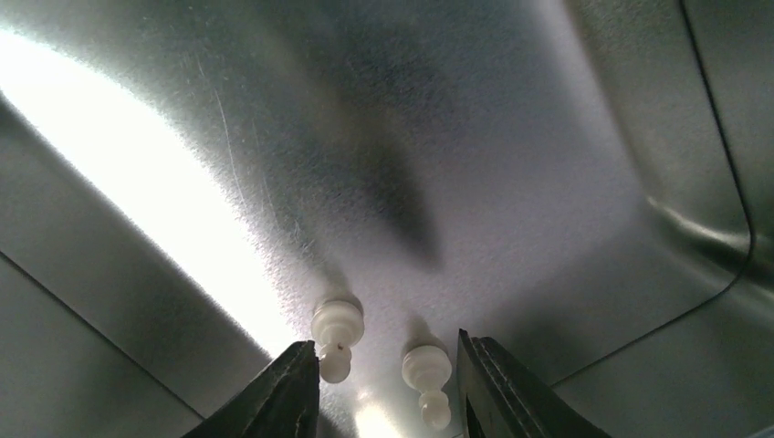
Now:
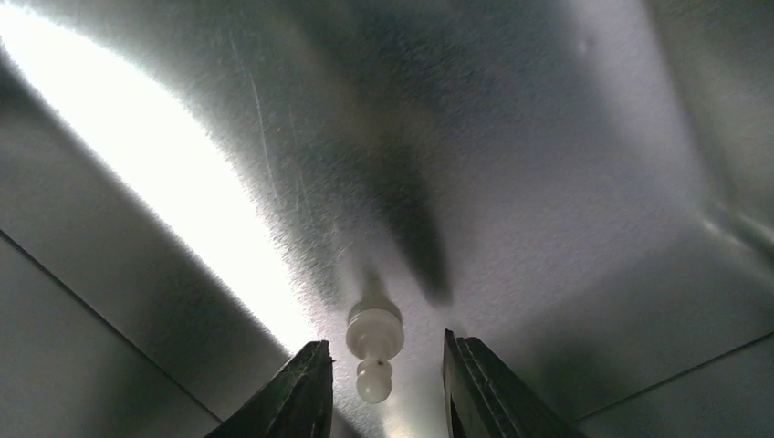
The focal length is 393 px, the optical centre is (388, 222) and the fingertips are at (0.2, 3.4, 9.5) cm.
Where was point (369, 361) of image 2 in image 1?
[330, 346]
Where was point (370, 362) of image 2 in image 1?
[330, 347]
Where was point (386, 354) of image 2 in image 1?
[347, 341]
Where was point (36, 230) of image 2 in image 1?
[17, 237]
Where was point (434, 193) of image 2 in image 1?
[387, 193]
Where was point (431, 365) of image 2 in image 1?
[390, 350]
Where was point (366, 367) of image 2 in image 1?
[327, 351]
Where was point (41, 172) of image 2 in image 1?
[22, 183]
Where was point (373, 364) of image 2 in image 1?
[333, 348]
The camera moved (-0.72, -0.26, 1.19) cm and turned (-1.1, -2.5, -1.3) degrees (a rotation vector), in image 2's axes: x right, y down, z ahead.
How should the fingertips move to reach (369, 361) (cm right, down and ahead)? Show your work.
Match in image 1: (330, 346)
Lens distortion: small
With the camera's turn undone = (330, 346) rotated by (1.1, 2.5, 1.3) degrees = (345, 336)
Shift in y = 336 - 361 = -25 px
Pixels from centre = 336 - 222 = 114 px
Depth = (focal length × move down - pixels from centre × move ahead) / shift = (393 × (-0.26) - 114 × 1.19) / (-25) = (-102.18 - 135.66) / (-25) = -237.84 / (-25) = 9.5 cm
Right of the camera = (x - centre x) × depth / focal length = (369 - 388) × 9.5 / 393 = -0.5 cm
Down from the camera = (y - centre y) × depth / focal length = (361 - 222) × 9.5 / 393 = 3.4 cm
Offset = (right, down, depth) - fingertips = (-0.5, 3.4, 9.5) - (0.2, 3.4, 9.5) = (-0.7, 0.0, 0.0) cm
Between the fingers? yes
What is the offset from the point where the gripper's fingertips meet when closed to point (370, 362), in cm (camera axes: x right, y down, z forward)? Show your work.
Match in image 1: (330, 347)
Lens distortion: small
With the camera's turn undone = (330, 347) rotated by (1.1, 2.5, 1.3) degrees = (345, 337)
Shift in x = 345 - 370 = -25 px
Pixels from centre = 345 - 388 = -43 px
Depth = (focal length × move right - pixels from centre × move ahead) / shift = (393 × (-0.72) - (-43) × 1.19) / (-25) = (-282.96 - (-51.17)) / (-25) = -231.79 / (-25) = 9.3 cm
Right of the camera = (x - centre x) × depth / focal length = (370 - 388) × 9.3 / 393 = -0.4 cm
Down from the camera = (y - centre y) × depth / focal length = (362 - 222) × 9.3 / 393 = 3.3 cm
Offset = (right, down, depth) - fingertips = (-0.4, 3.3, 9.3) - (0.2, 3.4, 9.5) = (-0.6, -0.1, -0.2) cm
Between the fingers? yes
